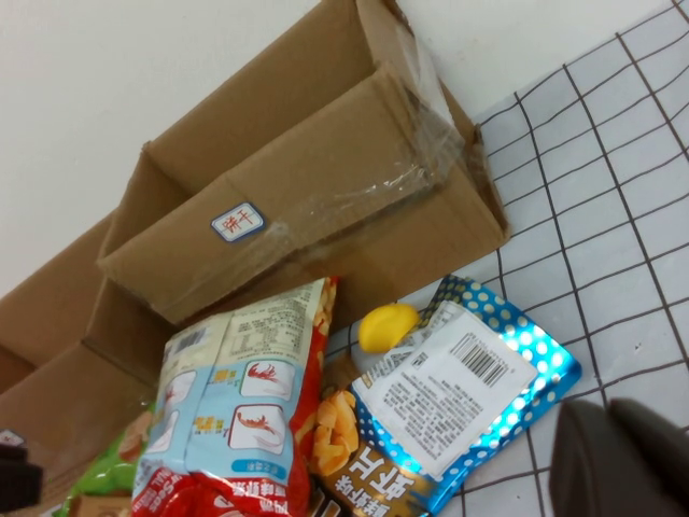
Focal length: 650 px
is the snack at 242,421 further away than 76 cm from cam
no
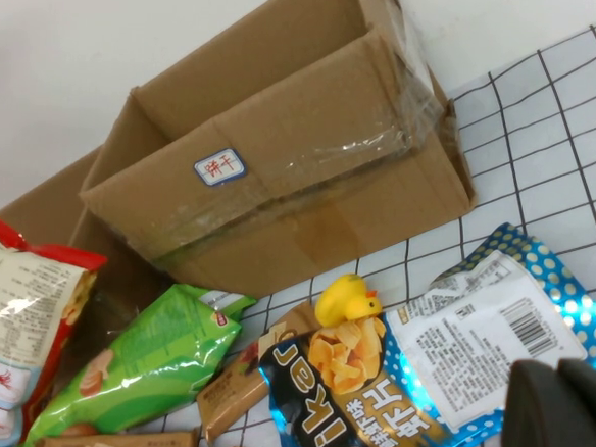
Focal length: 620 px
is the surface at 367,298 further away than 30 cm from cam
yes
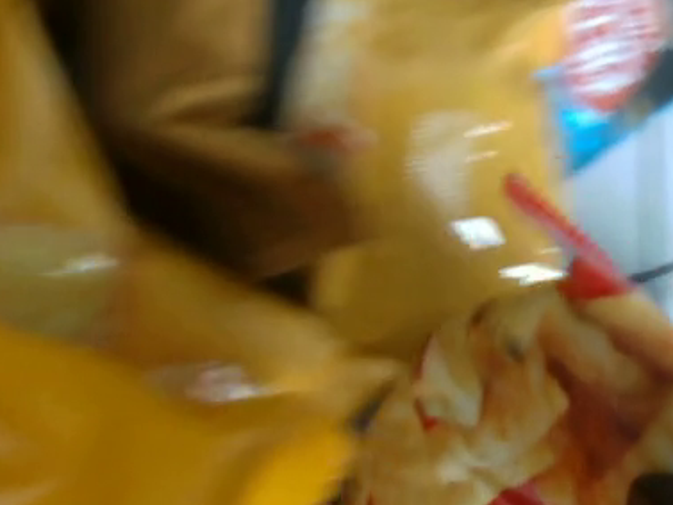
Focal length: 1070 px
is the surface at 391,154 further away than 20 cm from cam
no
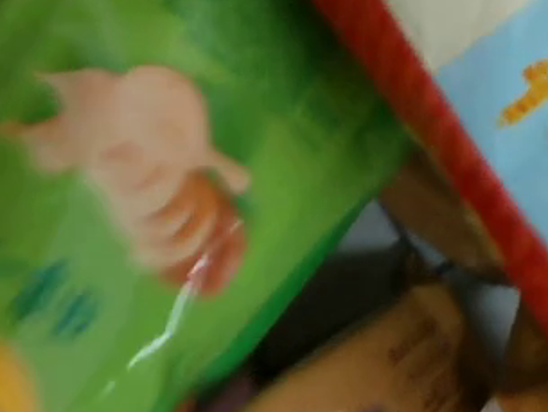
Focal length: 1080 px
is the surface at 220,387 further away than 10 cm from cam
yes
